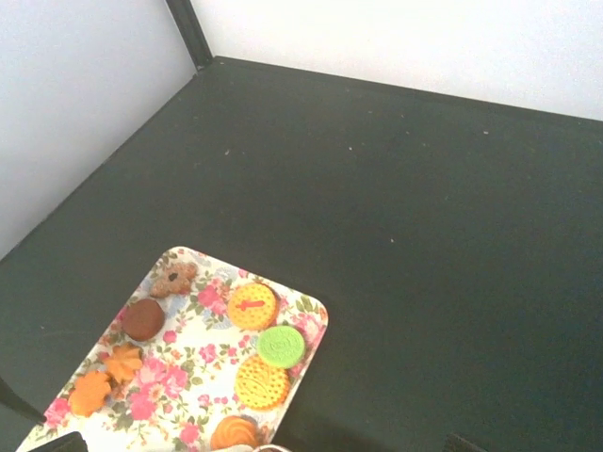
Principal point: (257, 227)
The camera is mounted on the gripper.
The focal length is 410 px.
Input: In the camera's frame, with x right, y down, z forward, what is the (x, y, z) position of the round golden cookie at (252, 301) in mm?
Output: (-5, 74, 403)
